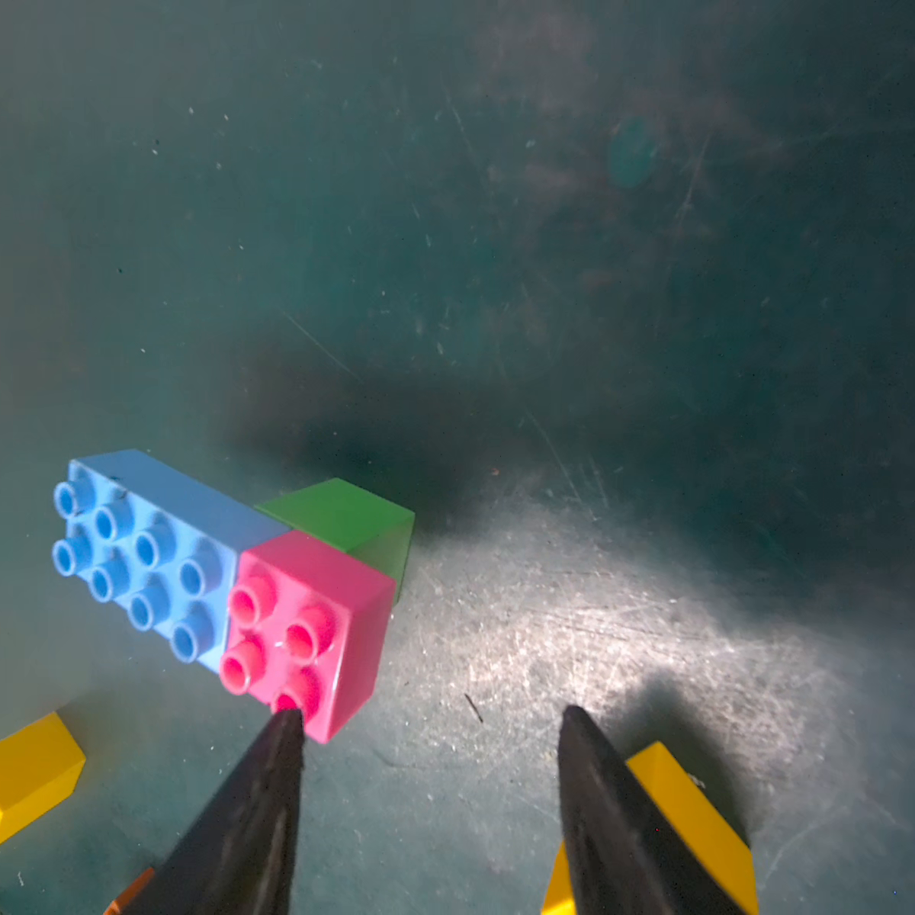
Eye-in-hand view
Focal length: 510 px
Would a coin placed midway between the yellow brick located at (19, 776) and the pink cube located at (309, 605) be on the right of the pink cube located at (309, 605) in the photo? Answer: No
Reading the picture as a north-up map, is the yellow brick located at (19, 776) further south than the pink cube located at (309, 605)? Answer: Yes
If this photo were mirrored horizontally, which would appear on the left, the green brick located at (335, 509) or the long blue brick located at (156, 541)? Answer: The green brick
Suppose the pink cube located at (309, 605) stays put and the yellow brick located at (19, 776) is blown away from it. Would the yellow brick located at (19, 776) drift to the right in the photo? Answer: No
Is a right pan the correct fix for the long blue brick located at (156, 541) being off-centre? Answer: No
